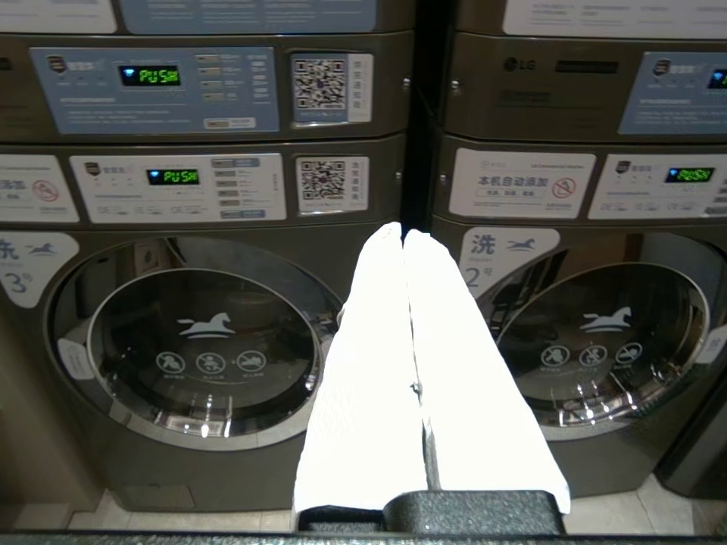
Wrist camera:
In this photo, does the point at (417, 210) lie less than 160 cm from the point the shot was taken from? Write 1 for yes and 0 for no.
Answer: 1
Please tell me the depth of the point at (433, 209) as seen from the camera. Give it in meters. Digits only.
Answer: 0.773
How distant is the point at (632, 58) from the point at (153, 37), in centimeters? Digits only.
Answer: 57.3
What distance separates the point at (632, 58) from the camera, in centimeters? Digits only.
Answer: 61.4
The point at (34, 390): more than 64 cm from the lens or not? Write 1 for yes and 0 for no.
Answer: 1
